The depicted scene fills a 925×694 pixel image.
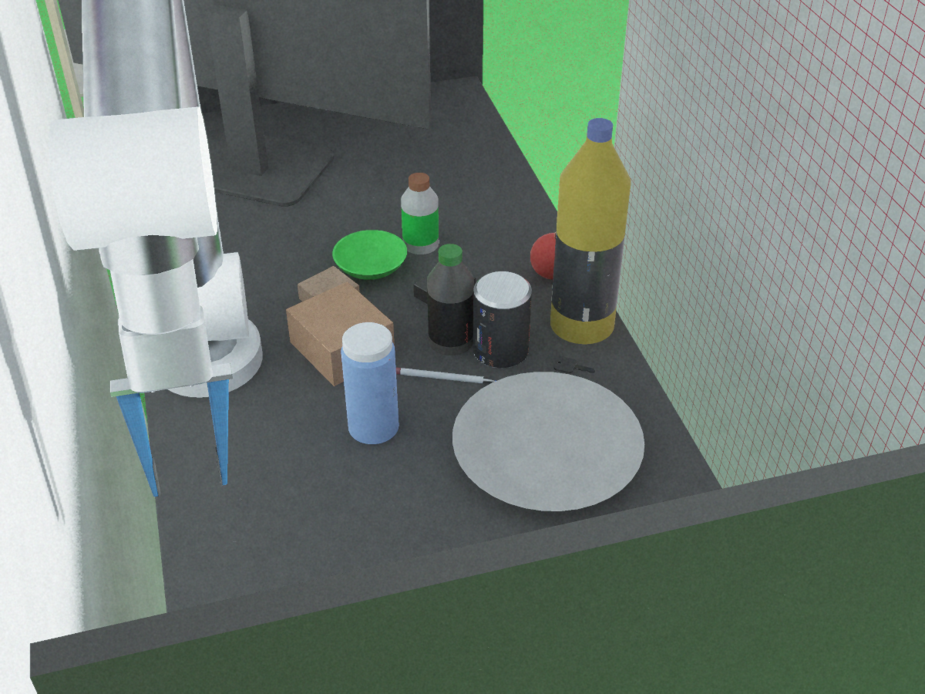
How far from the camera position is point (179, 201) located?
910 millimetres

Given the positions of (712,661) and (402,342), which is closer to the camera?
(712,661)

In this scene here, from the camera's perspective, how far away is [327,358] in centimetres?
144.1

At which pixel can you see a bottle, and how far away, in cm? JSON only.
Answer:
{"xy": [450, 303], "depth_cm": 144.9}

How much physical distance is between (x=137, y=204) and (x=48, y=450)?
360 millimetres

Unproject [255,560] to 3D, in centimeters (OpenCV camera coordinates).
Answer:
(-22.9, 23.7, 125.6)

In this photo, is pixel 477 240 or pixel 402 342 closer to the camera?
pixel 402 342

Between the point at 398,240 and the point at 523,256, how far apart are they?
186mm

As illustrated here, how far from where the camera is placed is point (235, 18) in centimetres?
163.7

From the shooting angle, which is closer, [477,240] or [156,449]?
[156,449]

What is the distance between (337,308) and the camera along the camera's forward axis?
1488mm

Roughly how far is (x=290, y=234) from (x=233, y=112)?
217 millimetres

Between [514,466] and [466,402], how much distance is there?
4.24 inches

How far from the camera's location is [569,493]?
131.9 centimetres

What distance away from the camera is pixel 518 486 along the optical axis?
132.7 cm

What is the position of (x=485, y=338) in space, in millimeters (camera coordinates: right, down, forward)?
(29, -10, 1459)

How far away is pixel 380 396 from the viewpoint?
4.366 ft

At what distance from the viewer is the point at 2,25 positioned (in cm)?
138.2
